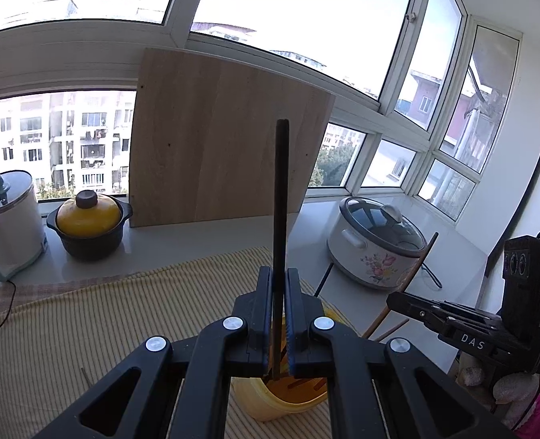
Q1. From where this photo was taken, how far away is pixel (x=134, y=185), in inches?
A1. Approximately 19.2 in.

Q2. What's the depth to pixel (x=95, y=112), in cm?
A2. Approximately 42.4 cm.

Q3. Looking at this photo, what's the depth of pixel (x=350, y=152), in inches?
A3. Approximately 41.7 in.

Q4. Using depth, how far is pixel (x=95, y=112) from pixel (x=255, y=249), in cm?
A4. Approximately 51.8 cm.

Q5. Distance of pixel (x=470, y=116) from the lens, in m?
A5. Approximately 1.275 m.

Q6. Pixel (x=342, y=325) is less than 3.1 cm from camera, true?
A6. No.

